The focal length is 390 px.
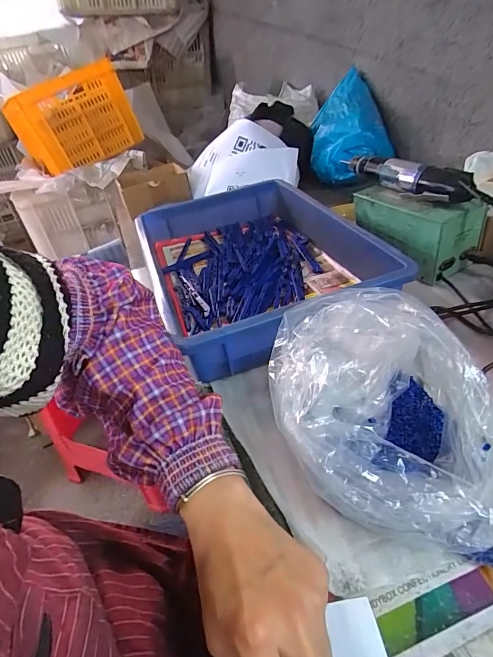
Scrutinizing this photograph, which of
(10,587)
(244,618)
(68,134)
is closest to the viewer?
(244,618)

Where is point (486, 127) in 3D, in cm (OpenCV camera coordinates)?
(40.6, -34.0, 66.3)

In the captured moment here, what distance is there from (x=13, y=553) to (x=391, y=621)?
241mm

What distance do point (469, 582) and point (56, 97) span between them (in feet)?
4.837

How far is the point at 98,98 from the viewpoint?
1.238m

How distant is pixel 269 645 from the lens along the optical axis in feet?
0.660

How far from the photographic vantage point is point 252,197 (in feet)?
2.459

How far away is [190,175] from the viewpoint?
951 mm

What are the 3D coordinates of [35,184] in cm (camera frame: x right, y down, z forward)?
(-69.0, -47.1, 128.5)

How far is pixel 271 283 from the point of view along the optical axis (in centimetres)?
57.6

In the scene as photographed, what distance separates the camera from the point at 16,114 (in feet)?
3.962

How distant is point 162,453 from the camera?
0.925ft

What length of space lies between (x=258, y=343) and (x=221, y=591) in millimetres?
249

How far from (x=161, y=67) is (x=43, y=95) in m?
0.762

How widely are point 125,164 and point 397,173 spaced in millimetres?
995

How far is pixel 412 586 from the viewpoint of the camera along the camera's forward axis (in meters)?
0.271

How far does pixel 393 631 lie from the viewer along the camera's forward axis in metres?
0.255

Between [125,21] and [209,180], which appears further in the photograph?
[125,21]

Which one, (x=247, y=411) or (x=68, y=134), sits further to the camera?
(x=68, y=134)

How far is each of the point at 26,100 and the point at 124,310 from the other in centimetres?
114.8

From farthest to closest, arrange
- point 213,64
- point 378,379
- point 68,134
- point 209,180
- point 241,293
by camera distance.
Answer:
point 213,64, point 68,134, point 209,180, point 241,293, point 378,379

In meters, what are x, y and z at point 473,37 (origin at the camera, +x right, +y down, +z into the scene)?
(0.370, -0.476, 0.642)

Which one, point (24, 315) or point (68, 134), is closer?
point (24, 315)
